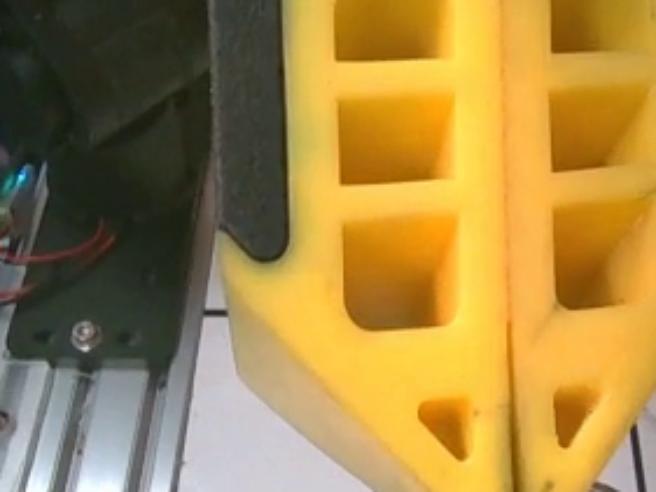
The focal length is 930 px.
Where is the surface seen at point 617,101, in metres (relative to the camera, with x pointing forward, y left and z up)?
(0.085, -0.028, 0.014)

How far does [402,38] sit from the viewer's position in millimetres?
91

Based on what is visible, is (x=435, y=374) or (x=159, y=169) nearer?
(x=435, y=374)

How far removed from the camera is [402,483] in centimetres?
8.7

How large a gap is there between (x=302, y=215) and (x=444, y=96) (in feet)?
0.054

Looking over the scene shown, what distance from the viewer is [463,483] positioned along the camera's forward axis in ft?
0.267

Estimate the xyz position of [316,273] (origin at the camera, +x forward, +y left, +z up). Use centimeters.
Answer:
(8.1, 0.1, -0.2)

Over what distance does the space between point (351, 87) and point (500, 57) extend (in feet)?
0.045

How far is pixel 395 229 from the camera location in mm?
84

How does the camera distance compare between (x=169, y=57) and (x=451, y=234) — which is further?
(x=169, y=57)

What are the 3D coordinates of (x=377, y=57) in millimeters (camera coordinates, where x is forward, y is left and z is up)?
(93, -5, 19)

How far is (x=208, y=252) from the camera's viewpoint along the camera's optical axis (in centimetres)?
46.9

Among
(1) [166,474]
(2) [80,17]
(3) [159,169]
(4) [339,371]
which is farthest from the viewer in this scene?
(3) [159,169]

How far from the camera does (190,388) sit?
427 millimetres

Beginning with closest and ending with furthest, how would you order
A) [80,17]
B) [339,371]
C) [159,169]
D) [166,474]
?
1. [339,371]
2. [80,17]
3. [166,474]
4. [159,169]

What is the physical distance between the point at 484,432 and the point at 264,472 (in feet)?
1.083

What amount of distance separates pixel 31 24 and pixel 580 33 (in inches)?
11.74

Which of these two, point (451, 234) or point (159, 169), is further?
point (159, 169)

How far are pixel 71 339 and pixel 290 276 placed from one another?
37.0 centimetres

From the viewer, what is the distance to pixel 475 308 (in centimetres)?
8.2

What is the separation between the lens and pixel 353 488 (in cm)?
39.2

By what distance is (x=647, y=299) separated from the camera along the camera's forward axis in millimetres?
83
